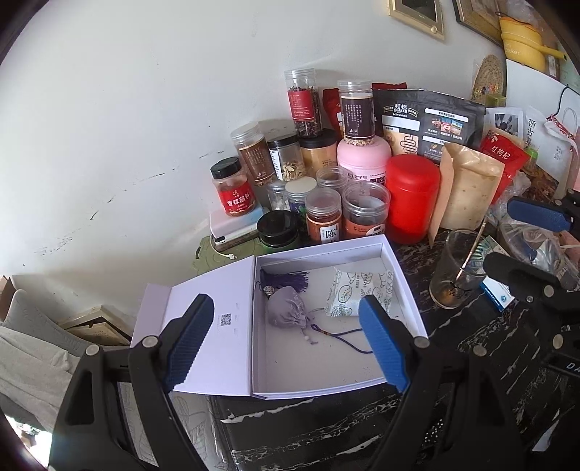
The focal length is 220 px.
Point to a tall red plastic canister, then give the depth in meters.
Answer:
(411, 197), 0.325 meters

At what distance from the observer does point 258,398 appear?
25.1 centimetres

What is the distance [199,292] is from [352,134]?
394 mm

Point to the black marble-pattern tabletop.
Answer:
[471,337]

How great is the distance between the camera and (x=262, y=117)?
0.403 meters

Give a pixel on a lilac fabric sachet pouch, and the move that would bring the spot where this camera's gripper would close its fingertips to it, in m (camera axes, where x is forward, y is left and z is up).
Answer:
(288, 308), offset (0.184, -0.003, -0.075)

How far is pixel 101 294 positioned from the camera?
0.506m

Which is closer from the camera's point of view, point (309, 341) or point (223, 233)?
point (309, 341)

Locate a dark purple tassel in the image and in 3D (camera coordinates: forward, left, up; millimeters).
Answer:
(286,280), at (390, 0, -85)

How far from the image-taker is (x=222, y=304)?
32.7 centimetres

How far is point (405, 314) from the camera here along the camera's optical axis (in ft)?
0.942

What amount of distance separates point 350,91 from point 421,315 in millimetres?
383

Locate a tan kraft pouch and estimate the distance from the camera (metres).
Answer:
(468, 188), 0.294 metres

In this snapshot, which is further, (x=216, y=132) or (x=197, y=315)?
(x=216, y=132)

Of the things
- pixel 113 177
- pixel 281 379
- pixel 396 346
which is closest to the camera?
pixel 396 346

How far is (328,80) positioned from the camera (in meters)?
0.385

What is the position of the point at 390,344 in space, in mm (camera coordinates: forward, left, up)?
(73, -41, -44)

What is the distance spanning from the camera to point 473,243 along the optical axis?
253 mm

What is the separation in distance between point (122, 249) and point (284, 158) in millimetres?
458

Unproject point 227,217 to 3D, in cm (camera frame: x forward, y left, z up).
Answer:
(45.7, 12.5, 3.2)

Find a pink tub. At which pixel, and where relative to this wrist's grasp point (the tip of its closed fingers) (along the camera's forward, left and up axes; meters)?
(363, 155), offset (0.233, -0.136, 0.172)

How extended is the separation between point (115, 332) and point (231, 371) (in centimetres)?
67.9

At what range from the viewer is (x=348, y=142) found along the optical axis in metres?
0.375
